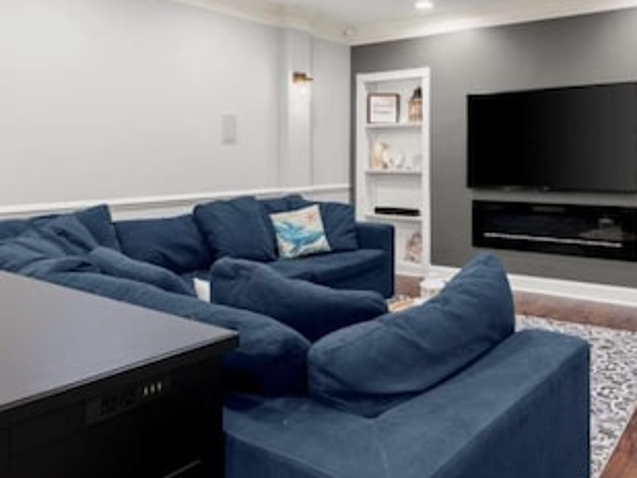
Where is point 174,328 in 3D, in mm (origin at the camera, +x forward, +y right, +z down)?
(1402, -304, 188)

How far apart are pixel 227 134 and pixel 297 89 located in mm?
900

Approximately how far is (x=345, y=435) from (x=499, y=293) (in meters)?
0.79

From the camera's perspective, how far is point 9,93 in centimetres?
411

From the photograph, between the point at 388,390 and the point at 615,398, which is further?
the point at 615,398

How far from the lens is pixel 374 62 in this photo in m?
6.38

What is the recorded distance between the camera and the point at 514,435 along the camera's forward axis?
1.42m

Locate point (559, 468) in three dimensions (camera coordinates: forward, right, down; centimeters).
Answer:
(170, 68, 64)

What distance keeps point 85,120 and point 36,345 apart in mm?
3501

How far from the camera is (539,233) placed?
5329 millimetres

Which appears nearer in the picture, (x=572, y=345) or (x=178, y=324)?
(x=178, y=324)

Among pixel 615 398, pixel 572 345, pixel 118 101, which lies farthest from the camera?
pixel 118 101

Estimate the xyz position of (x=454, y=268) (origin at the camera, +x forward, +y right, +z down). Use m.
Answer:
(5.92, 1.36, 0.28)

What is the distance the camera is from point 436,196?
602 centimetres

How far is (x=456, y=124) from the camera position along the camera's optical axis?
5781mm

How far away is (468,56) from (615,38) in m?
1.39

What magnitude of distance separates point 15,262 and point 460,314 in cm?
164

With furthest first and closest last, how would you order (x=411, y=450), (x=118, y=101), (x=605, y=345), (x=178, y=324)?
(x=118, y=101), (x=605, y=345), (x=178, y=324), (x=411, y=450)

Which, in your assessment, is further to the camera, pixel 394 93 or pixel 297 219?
pixel 394 93

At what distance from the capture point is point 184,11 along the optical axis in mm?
4987

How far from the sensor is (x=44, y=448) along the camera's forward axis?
1.10m

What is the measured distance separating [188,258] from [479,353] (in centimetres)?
313

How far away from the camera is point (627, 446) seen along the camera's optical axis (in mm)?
2599
